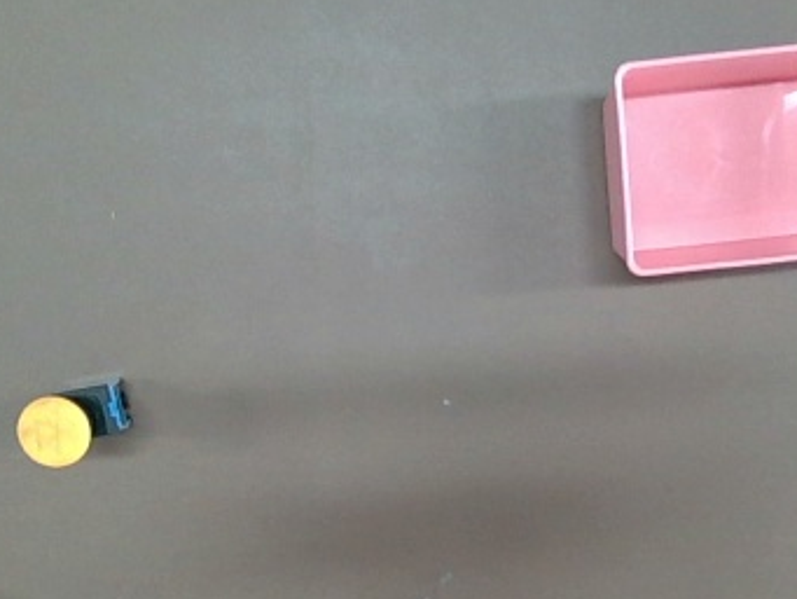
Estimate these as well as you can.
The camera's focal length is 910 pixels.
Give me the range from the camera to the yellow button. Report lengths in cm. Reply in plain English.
48.7 cm from the camera.
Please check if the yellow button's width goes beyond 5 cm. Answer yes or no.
no
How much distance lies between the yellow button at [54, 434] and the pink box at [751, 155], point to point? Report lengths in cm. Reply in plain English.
About 42.8 cm, straight-line.
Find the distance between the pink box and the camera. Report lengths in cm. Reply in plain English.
53.4 cm.
